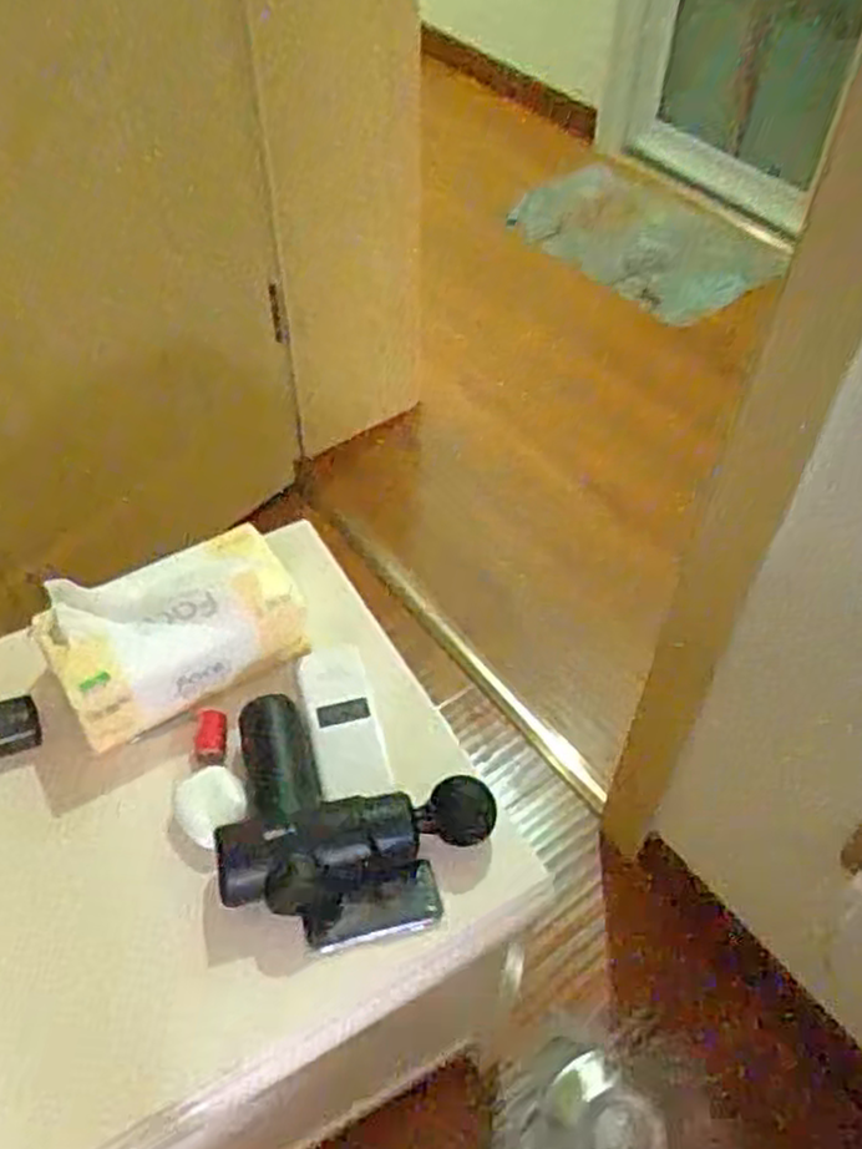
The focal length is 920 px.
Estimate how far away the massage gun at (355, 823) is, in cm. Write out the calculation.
Endpoints: (217, 829), (494, 829)
Physical size ≈ 18.2 cm
Apparent size = 494 - 217 = 277 px
Depth = focal length × physical size / apparent size = 920 × 18.2 / 277 = 60.4 cm
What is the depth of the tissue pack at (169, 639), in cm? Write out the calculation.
Endpoints: (56, 680), (283, 563)
Physical size ≈ 18.4 cm
Apparent size = √((283 - 56)² + (680 - 563)²) = 255 px
Depth = focal length × physical size / apparent size = 920 × 18.4 / 255 = 66.4 cm
